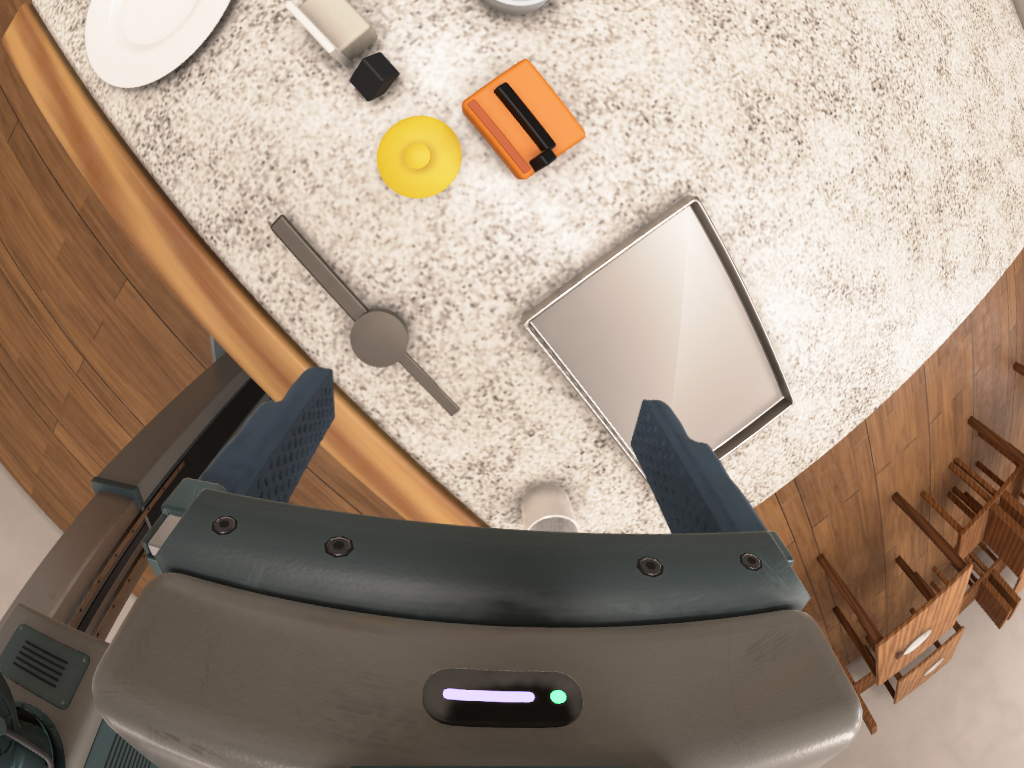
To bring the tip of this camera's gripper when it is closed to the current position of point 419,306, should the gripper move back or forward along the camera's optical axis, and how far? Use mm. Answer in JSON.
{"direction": "forward", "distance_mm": 372}

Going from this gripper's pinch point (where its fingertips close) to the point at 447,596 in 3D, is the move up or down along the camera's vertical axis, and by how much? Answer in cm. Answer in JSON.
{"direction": "down", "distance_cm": 2.2}

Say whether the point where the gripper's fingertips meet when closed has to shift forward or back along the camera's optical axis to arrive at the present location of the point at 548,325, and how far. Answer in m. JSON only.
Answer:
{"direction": "forward", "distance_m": 0.392}

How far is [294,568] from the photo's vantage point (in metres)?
0.060

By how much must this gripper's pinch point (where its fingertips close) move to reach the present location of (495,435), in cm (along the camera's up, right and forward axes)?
(-6.0, -1.3, 45.6)

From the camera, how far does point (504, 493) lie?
2.176ft

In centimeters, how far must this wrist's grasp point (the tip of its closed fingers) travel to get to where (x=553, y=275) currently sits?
39.8

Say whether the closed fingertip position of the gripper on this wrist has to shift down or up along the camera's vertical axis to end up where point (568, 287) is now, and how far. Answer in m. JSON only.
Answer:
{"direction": "up", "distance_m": 0.118}

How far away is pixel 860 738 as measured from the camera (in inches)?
101.54

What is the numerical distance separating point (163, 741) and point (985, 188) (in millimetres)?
1138

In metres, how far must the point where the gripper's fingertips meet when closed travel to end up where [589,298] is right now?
0.410

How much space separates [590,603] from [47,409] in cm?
261.4

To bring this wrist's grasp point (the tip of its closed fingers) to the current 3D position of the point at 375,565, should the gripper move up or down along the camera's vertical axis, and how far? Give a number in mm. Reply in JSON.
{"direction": "down", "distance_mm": 19}

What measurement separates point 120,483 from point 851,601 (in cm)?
302.3

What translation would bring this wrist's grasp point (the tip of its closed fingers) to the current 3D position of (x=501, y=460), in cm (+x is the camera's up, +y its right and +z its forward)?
(-9.7, -0.6, 47.4)

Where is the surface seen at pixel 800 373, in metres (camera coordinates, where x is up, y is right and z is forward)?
(0.016, 0.447, 0.622)

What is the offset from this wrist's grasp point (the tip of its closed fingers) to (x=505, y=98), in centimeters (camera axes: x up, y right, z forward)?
(28.4, 0.3, 22.5)

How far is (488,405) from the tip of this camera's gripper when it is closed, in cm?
43.6

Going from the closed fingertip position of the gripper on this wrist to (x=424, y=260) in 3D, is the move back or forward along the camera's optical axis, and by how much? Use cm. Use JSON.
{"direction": "forward", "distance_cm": 34.9}

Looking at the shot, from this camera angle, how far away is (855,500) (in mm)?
2058
